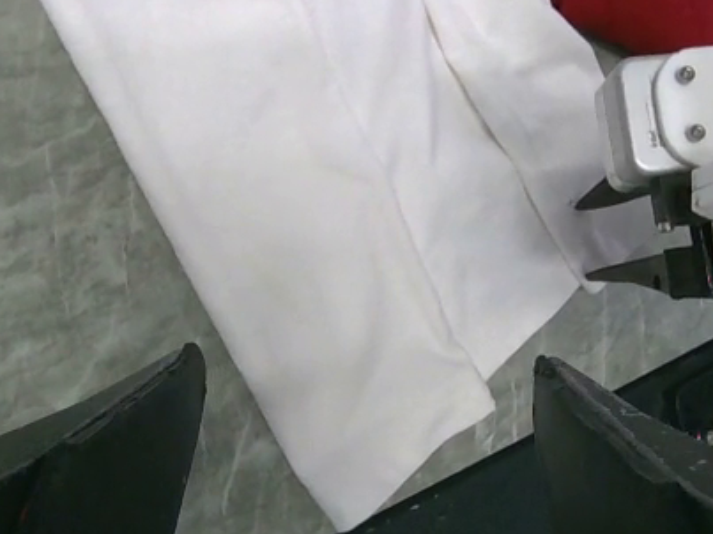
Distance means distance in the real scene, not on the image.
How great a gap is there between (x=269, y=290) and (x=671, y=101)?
0.176 m

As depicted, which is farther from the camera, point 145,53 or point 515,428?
point 515,428

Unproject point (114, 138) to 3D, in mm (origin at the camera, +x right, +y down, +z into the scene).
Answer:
(-96, -51, 282)

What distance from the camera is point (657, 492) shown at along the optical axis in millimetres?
77

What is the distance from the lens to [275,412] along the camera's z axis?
300mm

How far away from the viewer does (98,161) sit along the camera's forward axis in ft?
0.911

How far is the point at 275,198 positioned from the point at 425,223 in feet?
0.270

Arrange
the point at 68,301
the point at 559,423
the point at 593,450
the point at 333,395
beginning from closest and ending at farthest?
the point at 593,450
the point at 559,423
the point at 68,301
the point at 333,395

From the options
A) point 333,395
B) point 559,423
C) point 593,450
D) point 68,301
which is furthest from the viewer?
point 333,395

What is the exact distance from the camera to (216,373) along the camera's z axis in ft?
0.951

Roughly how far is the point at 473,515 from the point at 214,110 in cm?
23.0

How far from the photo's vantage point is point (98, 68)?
11.08 inches

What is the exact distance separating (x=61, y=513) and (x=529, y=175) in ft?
1.126

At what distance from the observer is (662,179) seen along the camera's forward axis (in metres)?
0.223

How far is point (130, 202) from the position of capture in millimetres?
282

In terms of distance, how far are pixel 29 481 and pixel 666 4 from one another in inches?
18.84

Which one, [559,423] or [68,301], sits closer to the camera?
[559,423]

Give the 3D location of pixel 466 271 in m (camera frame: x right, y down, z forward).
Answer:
(0.058, 0.002, 0.362)

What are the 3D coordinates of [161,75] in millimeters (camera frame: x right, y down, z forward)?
(-80, -80, 294)

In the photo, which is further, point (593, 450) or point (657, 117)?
point (657, 117)

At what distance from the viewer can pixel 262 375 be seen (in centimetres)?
29.9

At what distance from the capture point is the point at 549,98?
407 millimetres

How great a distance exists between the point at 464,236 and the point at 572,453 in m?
0.255
